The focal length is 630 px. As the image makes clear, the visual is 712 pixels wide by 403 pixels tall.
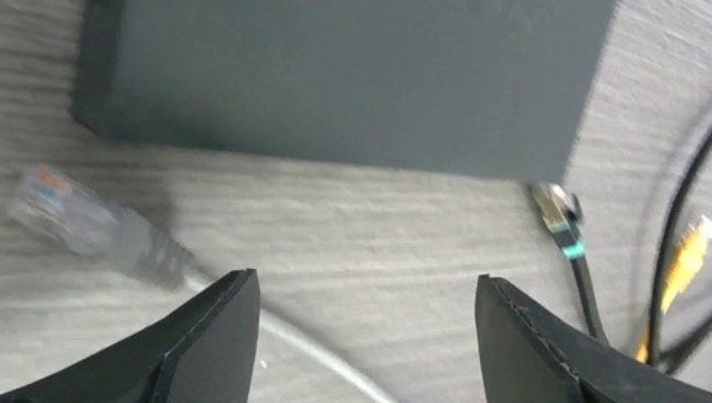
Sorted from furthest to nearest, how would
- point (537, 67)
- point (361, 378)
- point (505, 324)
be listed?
1. point (361, 378)
2. point (537, 67)
3. point (505, 324)

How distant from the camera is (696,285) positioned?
403 mm

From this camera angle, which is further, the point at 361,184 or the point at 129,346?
the point at 361,184

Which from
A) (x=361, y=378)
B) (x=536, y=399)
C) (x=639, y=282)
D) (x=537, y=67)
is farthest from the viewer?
(x=639, y=282)

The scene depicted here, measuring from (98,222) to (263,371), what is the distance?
0.247 feet

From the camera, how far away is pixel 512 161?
199mm

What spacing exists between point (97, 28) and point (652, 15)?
23.6 cm

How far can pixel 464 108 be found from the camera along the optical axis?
17.7 cm

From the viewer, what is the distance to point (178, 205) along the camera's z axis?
161 mm

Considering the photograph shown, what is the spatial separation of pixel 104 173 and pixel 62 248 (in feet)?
0.07

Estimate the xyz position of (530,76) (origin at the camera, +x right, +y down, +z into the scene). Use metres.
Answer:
(0.053, -0.038, 0.190)

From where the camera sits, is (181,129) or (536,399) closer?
(536,399)

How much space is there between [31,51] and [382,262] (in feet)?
0.40

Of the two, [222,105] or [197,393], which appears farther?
[222,105]

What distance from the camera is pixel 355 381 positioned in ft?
0.71

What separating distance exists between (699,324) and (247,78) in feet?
1.35

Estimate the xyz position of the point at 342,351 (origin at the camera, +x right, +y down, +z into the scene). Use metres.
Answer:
(-0.005, 0.051, 0.215)

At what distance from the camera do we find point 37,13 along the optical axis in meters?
0.13

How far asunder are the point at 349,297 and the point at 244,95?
94 millimetres

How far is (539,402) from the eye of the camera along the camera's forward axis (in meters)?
0.09

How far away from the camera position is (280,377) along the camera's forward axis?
200mm

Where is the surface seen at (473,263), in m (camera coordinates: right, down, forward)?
(0.046, 0.024, 0.245)

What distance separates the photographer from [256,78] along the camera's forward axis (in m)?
0.13
